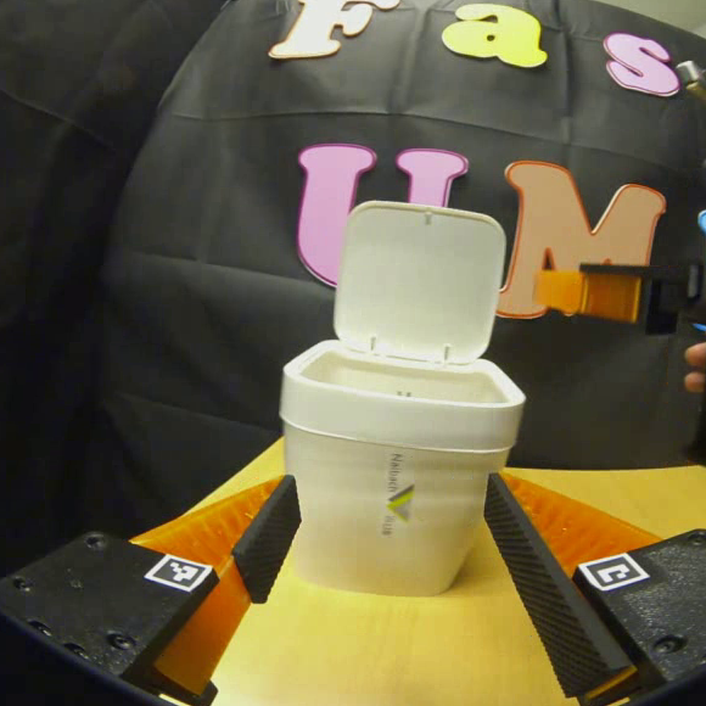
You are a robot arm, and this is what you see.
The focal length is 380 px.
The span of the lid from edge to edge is 18.8 centimetres.
